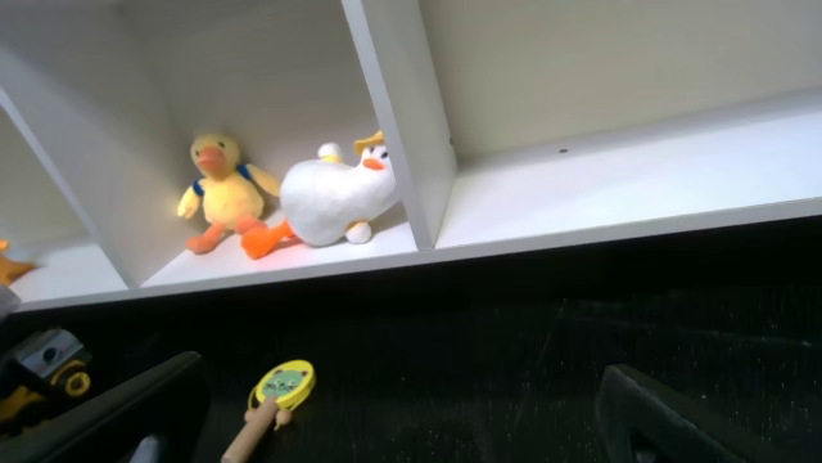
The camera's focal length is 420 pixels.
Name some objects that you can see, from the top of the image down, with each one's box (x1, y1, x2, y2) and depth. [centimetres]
- white shelf: [437, 108, 822, 257]; 30.6 cm
- white plush duck: [243, 131, 398, 259]; 35.2 cm
- yellow plush duck: [177, 134, 280, 253]; 46.0 cm
- white shelf: [9, 241, 127, 311]; 52.6 cm
- yellow rattle drum: [221, 360, 316, 463]; 34.8 cm

